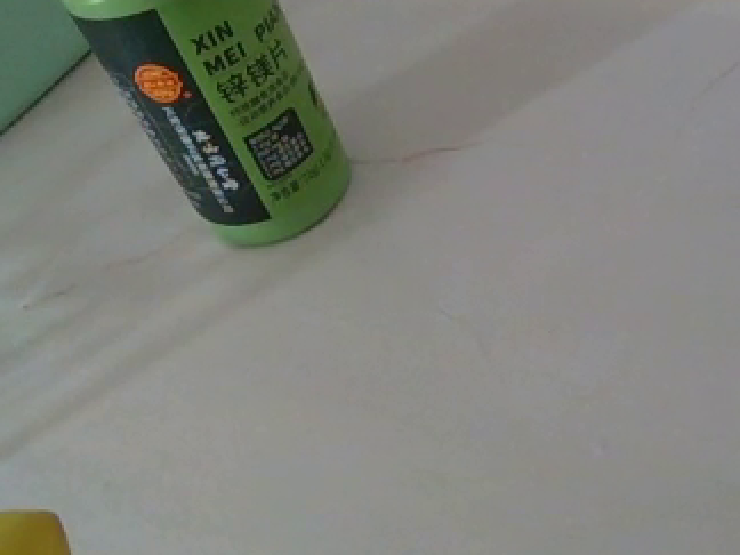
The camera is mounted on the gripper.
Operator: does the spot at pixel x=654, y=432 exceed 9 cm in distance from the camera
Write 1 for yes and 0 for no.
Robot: 1
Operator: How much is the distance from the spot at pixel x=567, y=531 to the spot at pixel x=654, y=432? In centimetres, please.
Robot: 2.9 cm
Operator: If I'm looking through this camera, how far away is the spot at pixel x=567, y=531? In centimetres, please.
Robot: The depth is 18.6 cm.
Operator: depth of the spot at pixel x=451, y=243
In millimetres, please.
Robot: Roughly 253 mm.
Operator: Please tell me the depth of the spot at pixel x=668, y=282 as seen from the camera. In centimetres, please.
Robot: I'd estimate 22.0 cm.
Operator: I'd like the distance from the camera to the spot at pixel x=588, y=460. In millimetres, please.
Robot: 195 mm, roughly.
